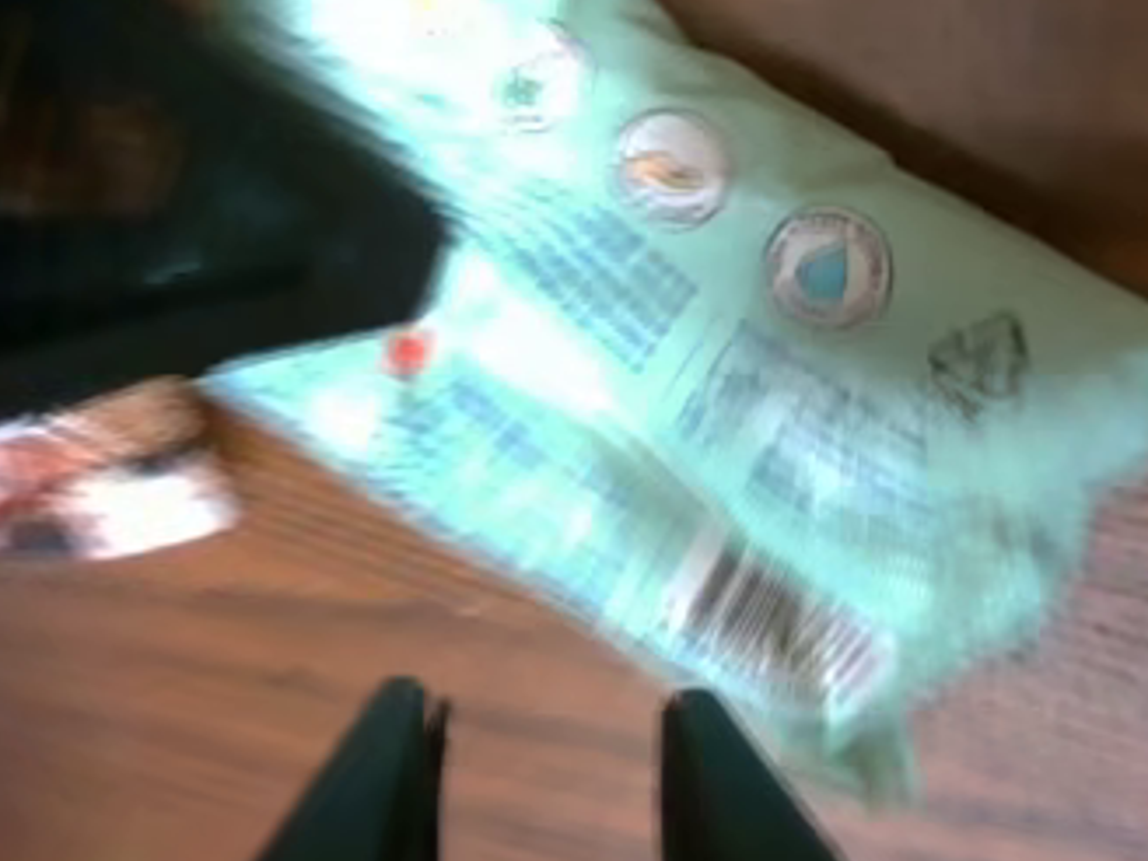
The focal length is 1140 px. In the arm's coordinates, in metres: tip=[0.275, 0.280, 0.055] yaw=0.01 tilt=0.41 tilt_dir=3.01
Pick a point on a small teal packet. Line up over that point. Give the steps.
Small teal packet: at (757, 400)
Spot straight below the gripper: (725, 511)
Offset right in the image: about 0.003 m
Offset up in the image: about 0.014 m
Image right, in the arm's axes = (cos(yaw), sin(yaw)) = (cos(0.01), sin(0.01)) = (1.000, 0.010)
Image up, in the arm's axes = (-sin(yaw), cos(yaw)) = (-0.010, 1.000)
Move = offset right * image right + offset up * image up = 0.003 * (1.000, 0.010) + 0.014 * (-0.010, 1.000) = (0.003, 0.014) m
New position = tip + move = (0.275, 0.280) + (0.003, 0.014) = (0.278, 0.294) m
Distance to move = sqrt(0.003^2 + 0.014^2) = 0.014 m
Lined up to begin with (within 0.02 m)? 0.014 < 0.02, so yes
